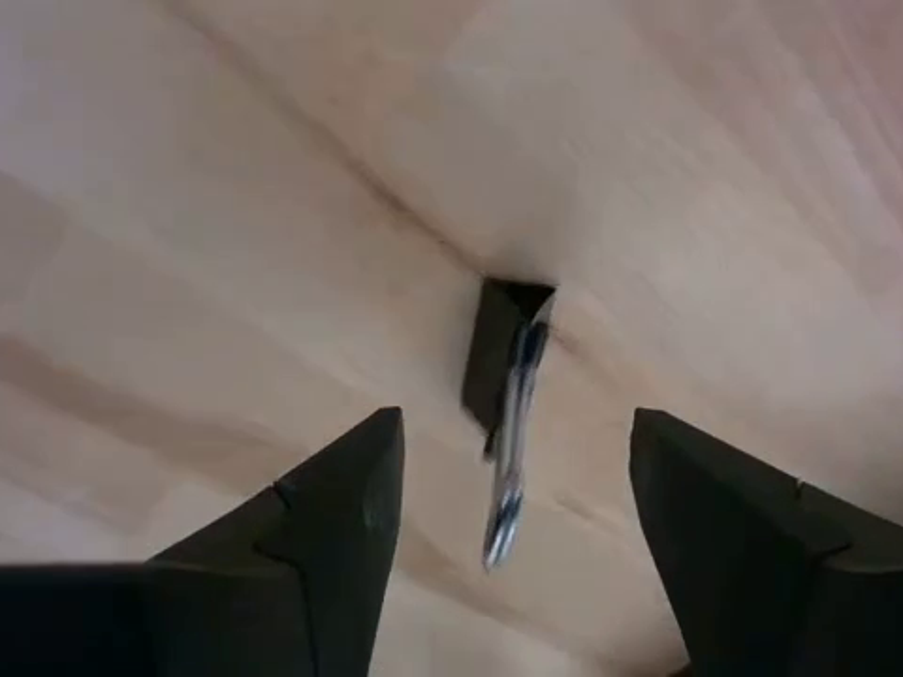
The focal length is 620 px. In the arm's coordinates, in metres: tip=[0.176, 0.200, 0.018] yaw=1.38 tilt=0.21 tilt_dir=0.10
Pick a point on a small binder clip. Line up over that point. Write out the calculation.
Small binder clip: pixel (505, 407)
Going straight down, the gripper lands at: (514, 359)
Offset right in the picture ~ -0.002 m
Offset up in the picture ~ -0.012 m
Picture right, in the arm's axes = (cos(yaw), sin(yaw)) = (cos(1.38), sin(1.38)) = (0.190, 0.982)
Picture up, in the arm's axes = (-sin(yaw), cos(yaw)) = (-0.982, 0.190)
Move = offset right * picture right + offset up * picture up = -0.002 * (0.190, 0.982) + (-0.012) * (-0.982, 0.190) = (0.011, -0.004) m
New position = tip + move = (0.176, 0.200) + (0.011, -0.004) = (0.187, 0.196) m
Distance to move = sqrt(0.011**2 + (-0.004)**2) = 0.012 m
Lined up before moving (within 0.02 m)? 0.012 < 0.02, so yes
